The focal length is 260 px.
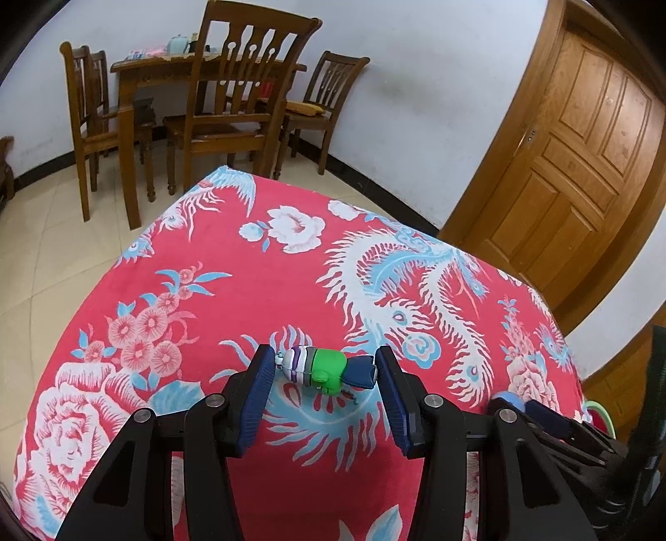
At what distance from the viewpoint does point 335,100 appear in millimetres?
1380

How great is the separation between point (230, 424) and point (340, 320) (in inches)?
4.81

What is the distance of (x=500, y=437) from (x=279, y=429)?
10.6cm

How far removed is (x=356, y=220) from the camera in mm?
286

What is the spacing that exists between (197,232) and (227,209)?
0.149ft

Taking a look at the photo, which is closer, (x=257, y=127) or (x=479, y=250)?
(x=257, y=127)

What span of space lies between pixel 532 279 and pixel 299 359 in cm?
168.3

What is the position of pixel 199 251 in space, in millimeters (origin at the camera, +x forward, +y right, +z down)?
(186, -102, -26)

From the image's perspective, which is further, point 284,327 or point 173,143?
point 173,143

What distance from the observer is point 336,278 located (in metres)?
0.21

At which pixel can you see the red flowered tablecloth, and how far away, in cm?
(250, 291), 17.6 cm

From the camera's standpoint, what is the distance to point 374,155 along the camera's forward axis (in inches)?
58.95

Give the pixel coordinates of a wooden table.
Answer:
(137, 75)

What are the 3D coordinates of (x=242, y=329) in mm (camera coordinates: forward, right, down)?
(153, -53, 28)

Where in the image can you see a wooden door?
[583,167]

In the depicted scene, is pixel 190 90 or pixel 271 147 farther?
pixel 271 147

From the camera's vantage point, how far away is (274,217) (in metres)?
0.24

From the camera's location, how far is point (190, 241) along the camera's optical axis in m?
0.19

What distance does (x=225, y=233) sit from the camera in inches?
8.21

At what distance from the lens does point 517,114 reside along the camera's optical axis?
779mm
